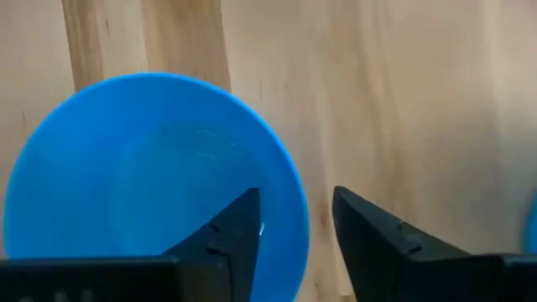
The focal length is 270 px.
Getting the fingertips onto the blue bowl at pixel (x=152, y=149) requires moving 3 inches left, 0 inches up and 1 inch forward.
